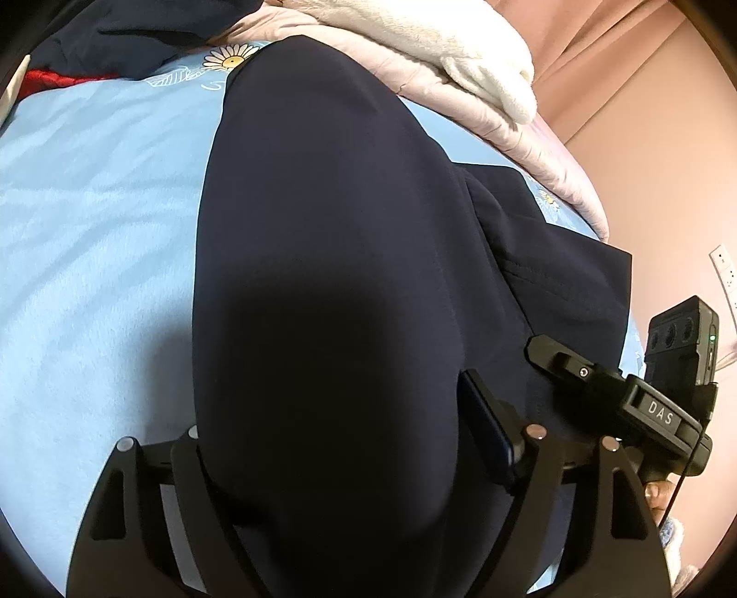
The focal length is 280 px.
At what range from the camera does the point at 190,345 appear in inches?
4.45

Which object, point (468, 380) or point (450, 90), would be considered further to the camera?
point (450, 90)

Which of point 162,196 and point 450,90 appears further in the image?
point 450,90

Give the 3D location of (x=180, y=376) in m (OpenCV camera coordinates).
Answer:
(-0.083, 0.033, 0.105)

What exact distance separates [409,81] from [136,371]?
466 mm

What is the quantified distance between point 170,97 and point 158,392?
0.261 metres

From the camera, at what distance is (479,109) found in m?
0.372

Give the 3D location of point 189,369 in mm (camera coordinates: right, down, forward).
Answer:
(-79, 30, 109)

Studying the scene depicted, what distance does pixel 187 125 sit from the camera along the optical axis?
0.534ft

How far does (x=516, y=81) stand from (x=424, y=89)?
0.177 meters

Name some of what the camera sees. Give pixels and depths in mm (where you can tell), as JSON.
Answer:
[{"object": "large navy garment", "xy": [332, 221]}, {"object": "pink quilt", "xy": [530, 134], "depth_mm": 467}, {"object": "white fluffy blanket", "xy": [461, 51]}, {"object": "light blue bedsheet", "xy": [92, 239]}]

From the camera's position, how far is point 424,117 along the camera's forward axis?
1.131 ft

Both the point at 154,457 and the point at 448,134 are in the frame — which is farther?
the point at 448,134

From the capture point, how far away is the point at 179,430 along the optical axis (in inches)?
3.77

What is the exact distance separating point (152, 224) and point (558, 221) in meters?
0.590

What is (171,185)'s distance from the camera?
138 millimetres

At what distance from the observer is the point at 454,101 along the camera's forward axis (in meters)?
0.360

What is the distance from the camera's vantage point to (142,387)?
0.307ft
